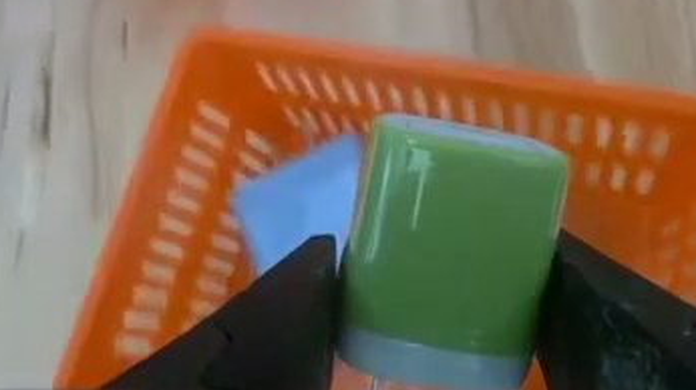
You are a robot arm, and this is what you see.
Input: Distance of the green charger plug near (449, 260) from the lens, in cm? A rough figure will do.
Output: 9 centimeters
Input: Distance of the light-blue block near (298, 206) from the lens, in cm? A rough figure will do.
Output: 19 centimeters
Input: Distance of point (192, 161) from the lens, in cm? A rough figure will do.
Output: 20 centimeters
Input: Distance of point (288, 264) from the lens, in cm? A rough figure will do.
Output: 9 centimeters
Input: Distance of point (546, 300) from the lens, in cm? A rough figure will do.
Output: 9 centimeters
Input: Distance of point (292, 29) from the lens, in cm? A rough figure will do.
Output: 25 centimeters
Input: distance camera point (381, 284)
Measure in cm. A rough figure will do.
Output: 9 centimeters
